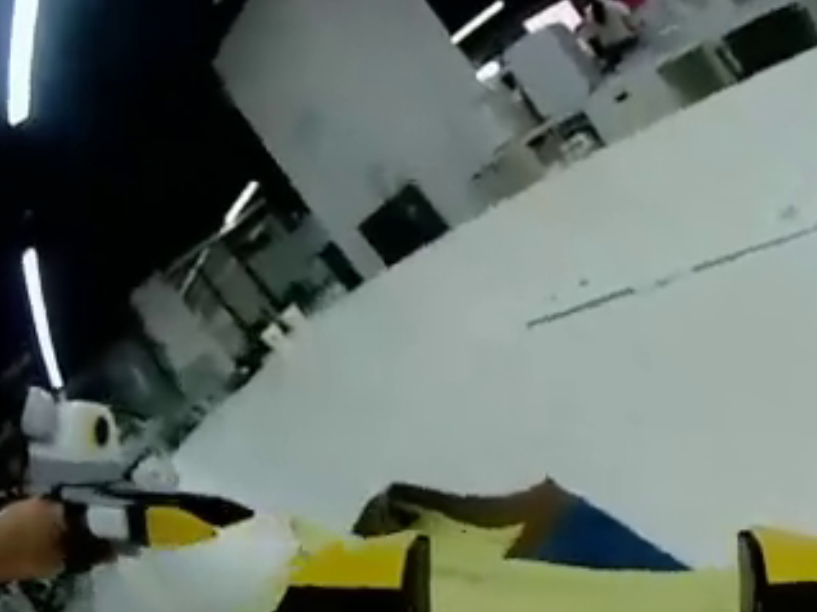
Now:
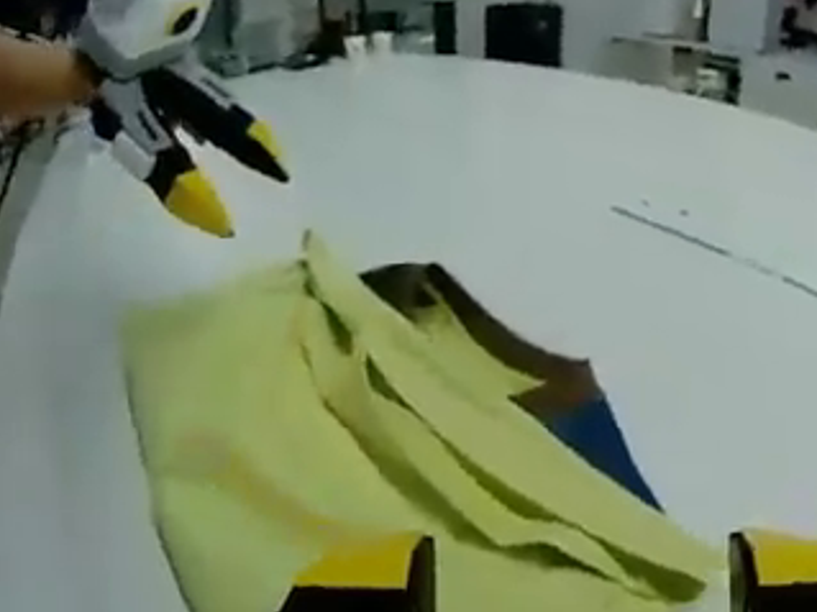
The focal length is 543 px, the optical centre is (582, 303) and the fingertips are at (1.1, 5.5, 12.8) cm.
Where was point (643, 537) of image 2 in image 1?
[669, 608]
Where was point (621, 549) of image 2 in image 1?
out of view
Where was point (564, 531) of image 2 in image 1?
out of view
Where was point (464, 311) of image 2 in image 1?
[442, 505]
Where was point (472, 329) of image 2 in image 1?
[456, 516]
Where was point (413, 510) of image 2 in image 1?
out of view
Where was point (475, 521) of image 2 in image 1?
out of view
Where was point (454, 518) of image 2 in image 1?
out of view
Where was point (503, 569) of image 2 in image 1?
out of view
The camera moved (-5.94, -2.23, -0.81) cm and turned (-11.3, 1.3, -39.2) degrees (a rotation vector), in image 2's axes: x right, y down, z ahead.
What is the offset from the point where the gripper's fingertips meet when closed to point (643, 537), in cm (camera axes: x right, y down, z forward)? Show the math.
Same point in image 1: (669, 608)
Lens distortion: too large to triangulate
Depth by eye ≈ 18.7 cm
Right of the camera ≈ 2.3 cm
Down from the camera ≈ 8.7 cm
Offset = (right, down, depth) − fingertips = (2.3, 8.7, 18.7) − (1.1, 5.5, 12.8) = (1.2, 3.2, 5.9) cm
If I closed now, would that point be between the fingertips? no
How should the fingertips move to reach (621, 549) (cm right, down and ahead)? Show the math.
Same point in image 1: out of view, so can't triangulate
Depth by eye ≈ 18.0 cm
Right of the camera ≈ 1.4 cm
Down from the camera ≈ 8.8 cm
Offset = (right, down, depth) − fingertips = (1.4, 8.8, 18.0) − (1.1, 5.5, 12.8) = (0.3, 3.3, 5.2) cm
If I closed now, would that point be between the fingertips? no
